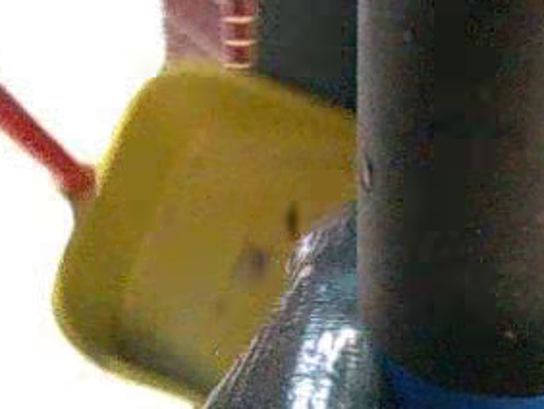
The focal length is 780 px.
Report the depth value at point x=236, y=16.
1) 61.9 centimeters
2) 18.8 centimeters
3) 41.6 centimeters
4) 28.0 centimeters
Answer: 1
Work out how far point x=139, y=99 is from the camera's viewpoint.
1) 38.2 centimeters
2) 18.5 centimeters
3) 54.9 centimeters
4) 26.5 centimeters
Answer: 3
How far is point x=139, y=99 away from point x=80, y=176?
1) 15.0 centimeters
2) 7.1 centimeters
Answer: 2
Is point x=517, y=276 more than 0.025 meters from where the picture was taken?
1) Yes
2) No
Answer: 1
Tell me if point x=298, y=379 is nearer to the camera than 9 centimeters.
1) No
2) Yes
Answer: 2
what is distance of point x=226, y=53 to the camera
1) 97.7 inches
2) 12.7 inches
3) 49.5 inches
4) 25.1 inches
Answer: 4
